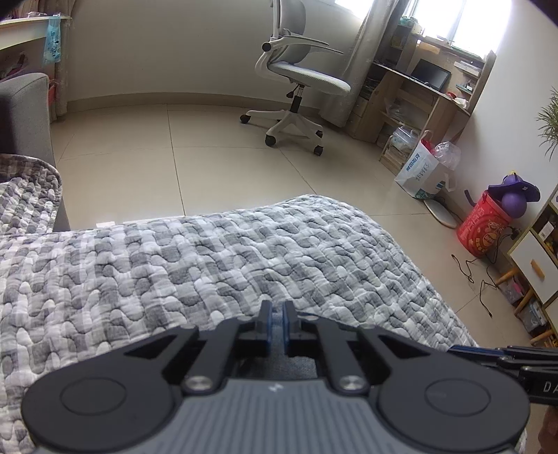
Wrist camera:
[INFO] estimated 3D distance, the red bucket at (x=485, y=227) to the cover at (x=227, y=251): 60.1 inches
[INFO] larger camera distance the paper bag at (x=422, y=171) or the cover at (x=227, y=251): The paper bag
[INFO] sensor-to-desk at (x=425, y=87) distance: 50.1 inches
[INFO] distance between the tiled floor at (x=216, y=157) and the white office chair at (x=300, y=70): 27.0 inches
